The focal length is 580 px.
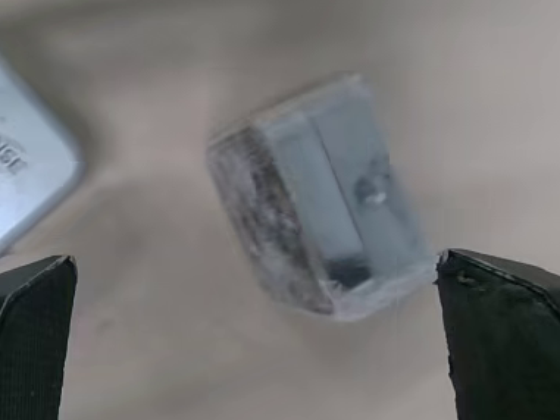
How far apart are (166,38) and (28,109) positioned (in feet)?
0.139

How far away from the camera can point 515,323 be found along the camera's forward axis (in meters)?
0.081

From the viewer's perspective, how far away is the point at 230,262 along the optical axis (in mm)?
140

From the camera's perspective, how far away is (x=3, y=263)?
4.69 inches

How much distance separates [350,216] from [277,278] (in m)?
0.025

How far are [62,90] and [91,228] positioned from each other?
32mm

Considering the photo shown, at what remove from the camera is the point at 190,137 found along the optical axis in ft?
0.455

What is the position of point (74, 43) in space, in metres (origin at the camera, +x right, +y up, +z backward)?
(-0.047, 0.038, -0.128)

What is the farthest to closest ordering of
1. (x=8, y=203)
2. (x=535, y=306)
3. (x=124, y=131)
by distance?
(x=124, y=131) > (x=8, y=203) > (x=535, y=306)

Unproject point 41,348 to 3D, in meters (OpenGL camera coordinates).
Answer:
(-0.034, -0.020, -0.079)

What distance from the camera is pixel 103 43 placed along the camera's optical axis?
5.16 inches

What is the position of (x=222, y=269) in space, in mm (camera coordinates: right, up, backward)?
(-14, -14, -139)

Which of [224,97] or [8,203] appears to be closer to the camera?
[8,203]

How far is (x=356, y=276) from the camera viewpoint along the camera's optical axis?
0.123m

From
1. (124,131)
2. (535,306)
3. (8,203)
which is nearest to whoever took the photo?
(535,306)

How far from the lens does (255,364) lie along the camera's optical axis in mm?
135

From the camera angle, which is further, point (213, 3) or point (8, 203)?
point (213, 3)

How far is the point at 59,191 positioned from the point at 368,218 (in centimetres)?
6.3

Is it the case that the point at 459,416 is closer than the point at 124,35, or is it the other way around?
the point at 459,416

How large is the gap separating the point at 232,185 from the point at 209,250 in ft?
0.055

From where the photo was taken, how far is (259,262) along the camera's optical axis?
14.0 centimetres

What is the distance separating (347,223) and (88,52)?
0.070m

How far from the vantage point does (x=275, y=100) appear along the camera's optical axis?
14.7cm
